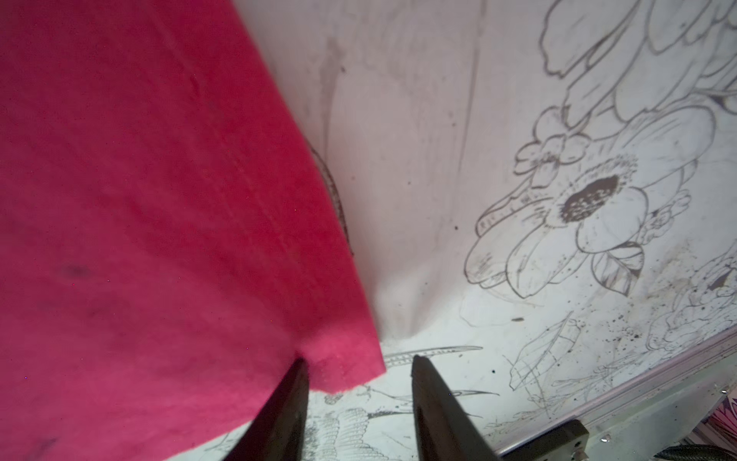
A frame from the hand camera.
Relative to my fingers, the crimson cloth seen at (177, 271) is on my left.
